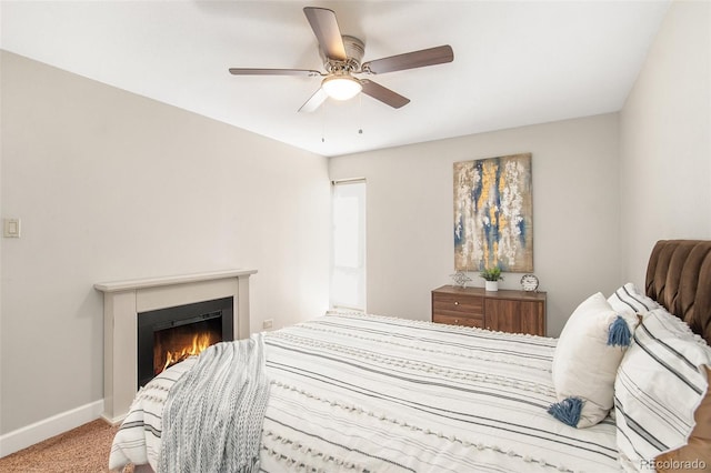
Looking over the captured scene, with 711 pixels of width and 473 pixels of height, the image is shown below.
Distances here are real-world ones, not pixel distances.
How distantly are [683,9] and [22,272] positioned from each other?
3.99m

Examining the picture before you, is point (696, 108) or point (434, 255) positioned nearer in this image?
point (696, 108)

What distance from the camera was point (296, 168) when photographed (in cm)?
445

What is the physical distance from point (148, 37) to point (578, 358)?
2.73 m

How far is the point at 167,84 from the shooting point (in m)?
2.64

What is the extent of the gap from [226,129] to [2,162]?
1.77 meters

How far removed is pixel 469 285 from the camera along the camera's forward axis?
396 cm

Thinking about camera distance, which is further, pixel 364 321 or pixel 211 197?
pixel 211 197

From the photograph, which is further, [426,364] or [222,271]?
[222,271]

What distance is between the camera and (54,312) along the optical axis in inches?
92.8

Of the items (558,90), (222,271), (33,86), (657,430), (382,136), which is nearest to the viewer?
(657,430)

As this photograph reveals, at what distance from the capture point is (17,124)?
7.24 feet

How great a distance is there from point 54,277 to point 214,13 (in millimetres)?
2078

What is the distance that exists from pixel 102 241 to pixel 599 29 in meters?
3.65

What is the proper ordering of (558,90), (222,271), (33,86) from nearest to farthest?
(33,86), (558,90), (222,271)

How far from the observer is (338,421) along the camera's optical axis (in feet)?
4.09

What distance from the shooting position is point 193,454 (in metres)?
1.30

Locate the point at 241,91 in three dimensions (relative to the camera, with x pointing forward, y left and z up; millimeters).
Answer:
(2770, 936, 1191)

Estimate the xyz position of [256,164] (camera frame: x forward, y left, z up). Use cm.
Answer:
(388, 114, 82)

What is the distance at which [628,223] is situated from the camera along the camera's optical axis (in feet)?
9.53

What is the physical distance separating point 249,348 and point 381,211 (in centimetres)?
302

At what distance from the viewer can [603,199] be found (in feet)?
10.9

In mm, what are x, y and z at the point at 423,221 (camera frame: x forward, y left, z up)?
(4301, -872, 191)
